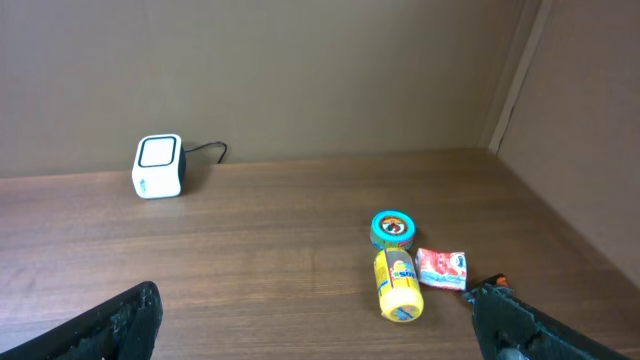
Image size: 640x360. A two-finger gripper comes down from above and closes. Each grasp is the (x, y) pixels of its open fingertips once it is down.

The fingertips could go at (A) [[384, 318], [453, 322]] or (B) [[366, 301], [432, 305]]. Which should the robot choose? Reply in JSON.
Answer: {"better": "B", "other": "slips"}

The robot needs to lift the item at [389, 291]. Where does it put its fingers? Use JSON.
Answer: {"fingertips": [[368, 285], [421, 284]]}

